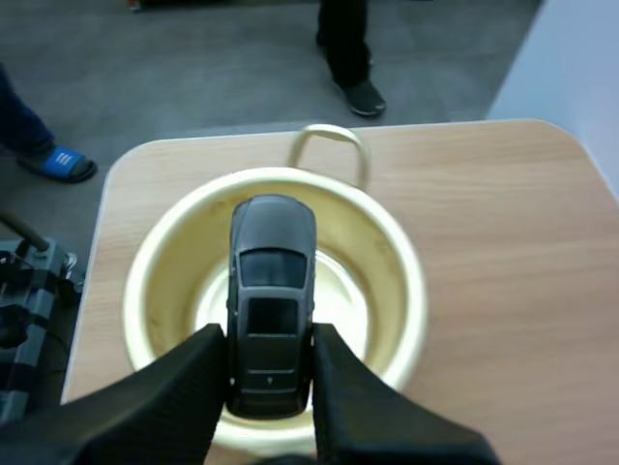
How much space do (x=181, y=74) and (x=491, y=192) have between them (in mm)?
1500

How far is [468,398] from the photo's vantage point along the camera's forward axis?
0.245 m

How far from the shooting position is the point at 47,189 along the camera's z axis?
49.01 inches

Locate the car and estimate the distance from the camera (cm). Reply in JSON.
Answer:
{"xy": [271, 291], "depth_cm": 10.3}

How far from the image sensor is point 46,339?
3.215 feet

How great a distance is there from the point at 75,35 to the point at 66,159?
759 millimetres

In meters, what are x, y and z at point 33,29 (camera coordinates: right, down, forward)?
(-1.223, -0.908, 1.634)

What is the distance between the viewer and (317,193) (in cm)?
24.6

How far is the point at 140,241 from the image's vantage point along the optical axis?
30.1 cm

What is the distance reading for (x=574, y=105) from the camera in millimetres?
392

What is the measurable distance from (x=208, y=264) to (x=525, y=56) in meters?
0.464

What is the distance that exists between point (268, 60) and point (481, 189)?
4.743 feet

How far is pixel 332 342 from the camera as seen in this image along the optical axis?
0.101 metres

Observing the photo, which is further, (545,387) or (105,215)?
(105,215)

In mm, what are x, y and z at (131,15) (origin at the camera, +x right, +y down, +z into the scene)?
(-824, -1005, 1691)

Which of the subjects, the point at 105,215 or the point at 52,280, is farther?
the point at 52,280

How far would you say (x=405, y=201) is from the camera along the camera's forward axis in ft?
1.054

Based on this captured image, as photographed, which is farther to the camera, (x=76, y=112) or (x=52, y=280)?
(x=76, y=112)
